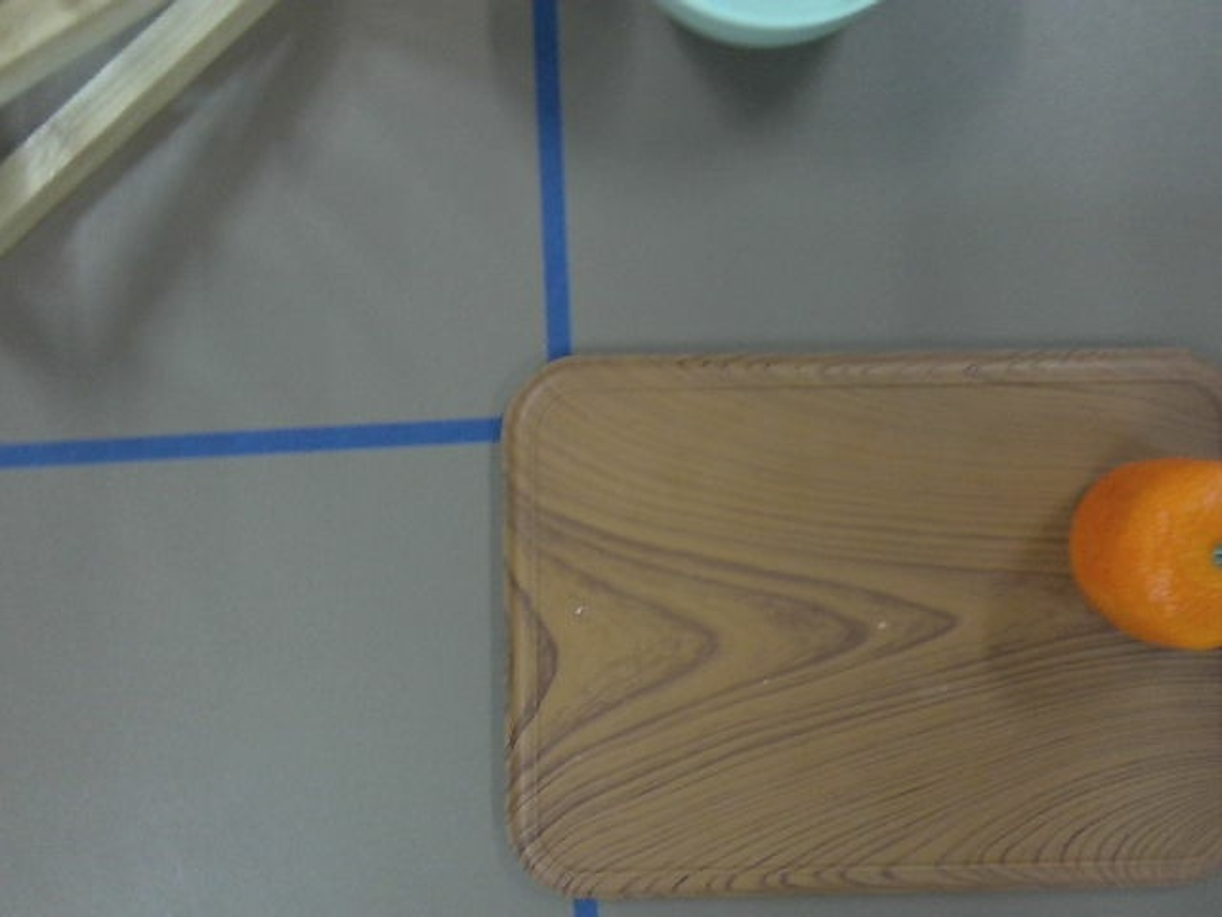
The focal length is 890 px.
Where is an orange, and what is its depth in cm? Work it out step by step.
Pixel: (1150, 554)
Edges: (1144, 461), (1144, 640)
Size in the image = 640 − 461 = 179 px
Real size ≈ 6.6 cm
Distance = focal length × real size ÷ size in the image = 890 × 6.6 ÷ 179 = 32.8 cm
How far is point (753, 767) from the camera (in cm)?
36.1
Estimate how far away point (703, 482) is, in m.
0.360
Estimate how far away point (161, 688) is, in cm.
36.7
